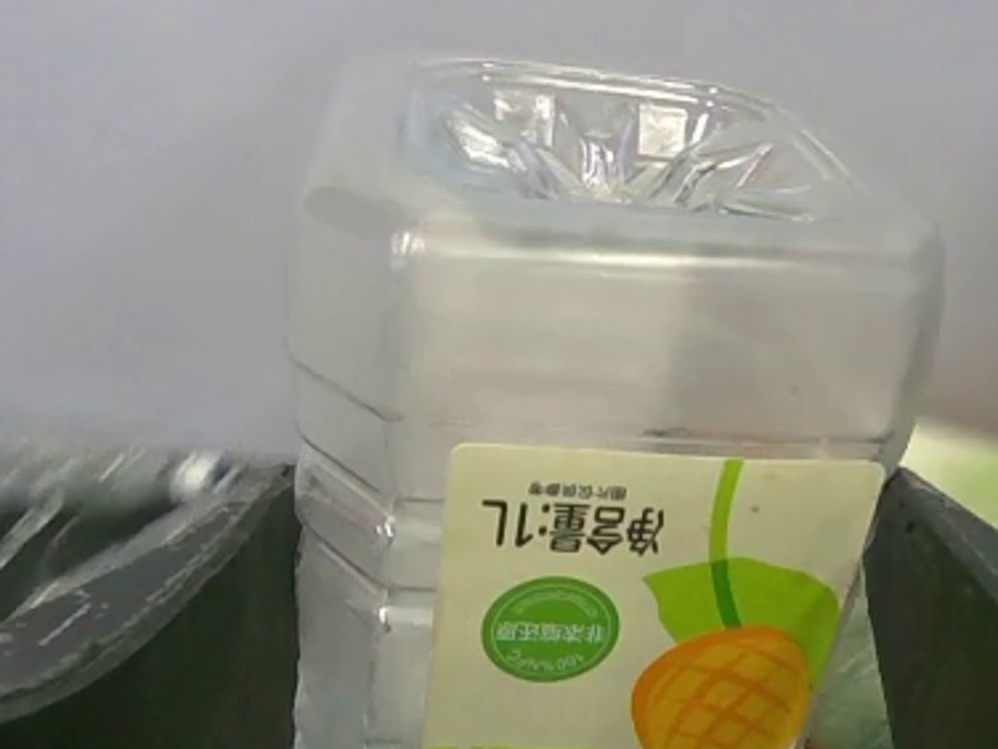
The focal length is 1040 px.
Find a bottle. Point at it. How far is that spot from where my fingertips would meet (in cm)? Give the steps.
Where the fingertips would meet: pixel (598, 500), depth ≈ 14.9 cm
Bottle: pixel (614, 328), depth ≈ 11.4 cm
Ahead = object depth - fingertip depth = 11.4 - 14.9 = -3.5 cm
Right of the fingertips ≈ 0.2 cm
Down from the fingertips ≈ -2.3 cm
Total distance = sqrt(ahead^2 + right^2 + down^2) = sqrt((-3.5)^2 + 0.2^2 + (-2.3)^2) = 4.2 cm
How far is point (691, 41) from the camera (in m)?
0.590
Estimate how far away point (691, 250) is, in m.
0.113
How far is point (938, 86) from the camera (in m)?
0.588
